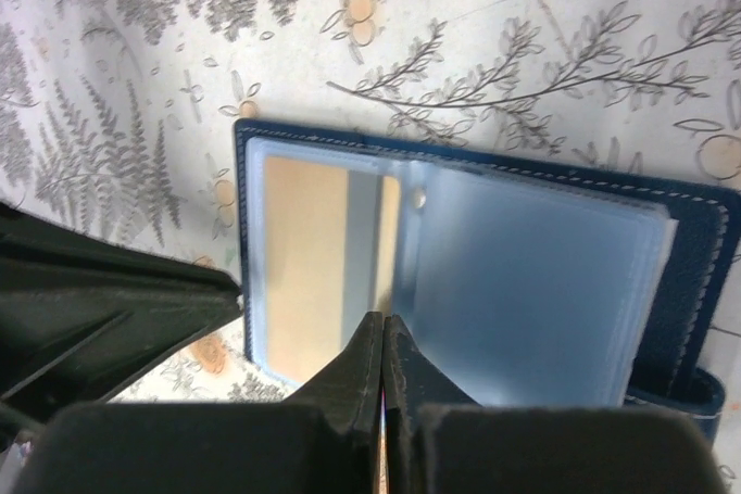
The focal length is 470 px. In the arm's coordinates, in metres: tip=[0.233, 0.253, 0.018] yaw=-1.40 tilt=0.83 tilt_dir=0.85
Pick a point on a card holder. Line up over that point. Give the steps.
Card holder: pixel (688, 216)
Where the gripper would land: (404, 312)
Gap right in the picture ≈ 0.077 m
Gap up in the picture ≈ 0.039 m
Picture right, in the arm's axes = (cos(yaw), sin(yaw)) = (cos(-1.40), sin(-1.40)) = (0.170, -0.985)
Picture up, in the arm's axes = (-sin(yaw), cos(yaw)) = (0.985, 0.170)
Move = gap right × picture right + gap up × picture up = 0.077 × (0.170, -0.985) + 0.039 × (0.985, 0.170) = (0.052, -0.069) m
New position = tip + move = (0.233, 0.253) + (0.052, -0.069) = (0.285, 0.184) m
Length of the move = √(0.052² + (-0.069)²) = 0.086 m
Lined up before the move (within 0.02 m)? 0.086 ≥ 0.02, so no
